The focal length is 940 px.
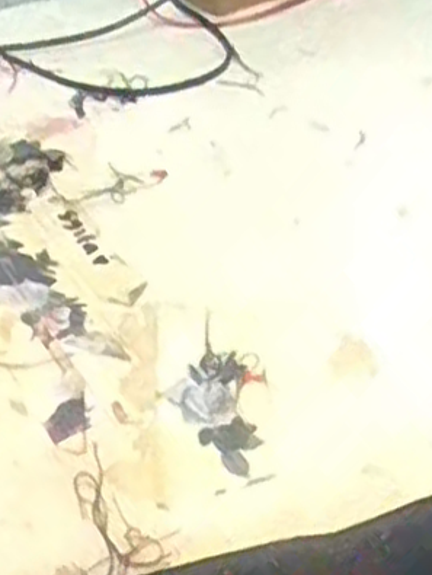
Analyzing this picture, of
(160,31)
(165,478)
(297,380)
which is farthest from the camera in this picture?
(160,31)

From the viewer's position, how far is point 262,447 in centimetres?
35.9

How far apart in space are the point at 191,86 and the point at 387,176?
0.422 feet

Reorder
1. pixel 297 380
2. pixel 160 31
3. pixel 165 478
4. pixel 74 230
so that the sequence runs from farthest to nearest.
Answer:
pixel 160 31
pixel 74 230
pixel 297 380
pixel 165 478

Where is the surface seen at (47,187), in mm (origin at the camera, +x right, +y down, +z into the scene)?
(-85, -50, 467)

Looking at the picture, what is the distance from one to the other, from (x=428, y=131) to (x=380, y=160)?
43 millimetres

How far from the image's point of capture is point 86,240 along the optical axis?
17.46 inches

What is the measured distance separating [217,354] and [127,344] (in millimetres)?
38

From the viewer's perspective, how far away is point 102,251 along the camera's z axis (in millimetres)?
438

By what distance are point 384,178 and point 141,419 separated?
202 millimetres

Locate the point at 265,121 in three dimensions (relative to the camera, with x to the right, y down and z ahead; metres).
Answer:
(0.027, -0.091, 0.525)

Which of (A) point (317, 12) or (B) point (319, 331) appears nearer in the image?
(B) point (319, 331)

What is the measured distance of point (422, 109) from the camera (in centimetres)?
54.6

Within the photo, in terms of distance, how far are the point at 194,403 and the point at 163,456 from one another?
0.093ft

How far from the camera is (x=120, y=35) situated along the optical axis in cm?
57.3

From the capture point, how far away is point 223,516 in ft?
1.10

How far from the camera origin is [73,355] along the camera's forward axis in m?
0.39

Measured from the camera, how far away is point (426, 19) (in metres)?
0.62

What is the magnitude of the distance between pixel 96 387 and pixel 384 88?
0.931 feet

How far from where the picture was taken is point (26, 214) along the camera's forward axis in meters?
0.46

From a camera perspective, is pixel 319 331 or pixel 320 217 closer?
pixel 319 331

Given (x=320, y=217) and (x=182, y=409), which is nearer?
(x=182, y=409)

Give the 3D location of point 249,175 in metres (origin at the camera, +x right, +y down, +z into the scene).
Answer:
(0.017, -0.057, 0.486)
